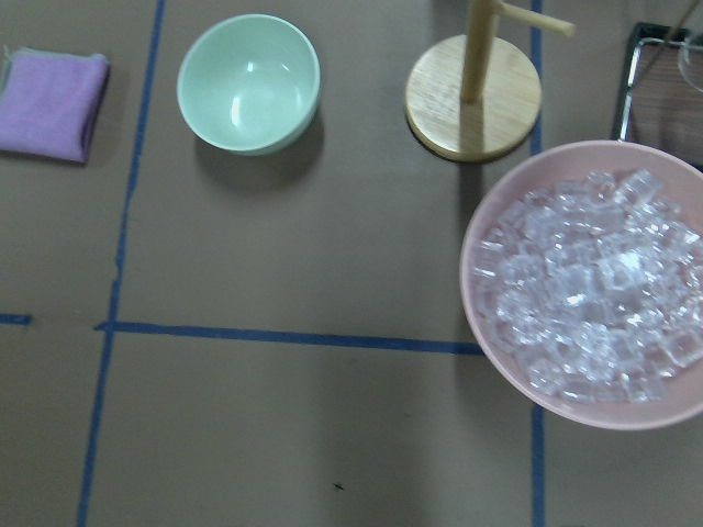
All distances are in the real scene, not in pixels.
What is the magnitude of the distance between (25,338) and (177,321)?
16.0 cm

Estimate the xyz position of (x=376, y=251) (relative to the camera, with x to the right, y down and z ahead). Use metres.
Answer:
(0.022, -0.009, 0.479)

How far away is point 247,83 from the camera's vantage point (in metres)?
0.511

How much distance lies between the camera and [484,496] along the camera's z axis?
1.392ft

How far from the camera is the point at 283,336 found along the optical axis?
0.475 meters

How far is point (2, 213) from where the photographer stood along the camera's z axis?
1.770 feet

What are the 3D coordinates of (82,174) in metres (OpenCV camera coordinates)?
(-0.285, -0.093, 0.536)

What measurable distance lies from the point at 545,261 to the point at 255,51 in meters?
0.339

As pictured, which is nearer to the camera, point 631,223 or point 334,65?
point 631,223

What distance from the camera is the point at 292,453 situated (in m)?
0.452

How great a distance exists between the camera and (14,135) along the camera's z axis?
0.534 metres

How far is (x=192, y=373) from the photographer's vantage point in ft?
1.569

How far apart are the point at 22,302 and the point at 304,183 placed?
31.2 cm

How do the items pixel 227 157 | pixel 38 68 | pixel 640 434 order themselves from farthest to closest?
pixel 38 68, pixel 227 157, pixel 640 434

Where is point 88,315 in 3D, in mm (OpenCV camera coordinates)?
(-262, 53, 503)

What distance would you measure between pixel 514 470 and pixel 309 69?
1.320ft

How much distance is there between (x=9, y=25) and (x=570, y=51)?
2.048 ft

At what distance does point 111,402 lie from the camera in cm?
48.3

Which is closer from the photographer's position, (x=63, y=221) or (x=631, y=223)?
(x=631, y=223)

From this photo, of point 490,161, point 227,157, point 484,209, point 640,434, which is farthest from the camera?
point 227,157

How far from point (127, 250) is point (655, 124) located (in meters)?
0.519

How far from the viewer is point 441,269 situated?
0.467 m

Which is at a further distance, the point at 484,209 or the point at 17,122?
the point at 17,122
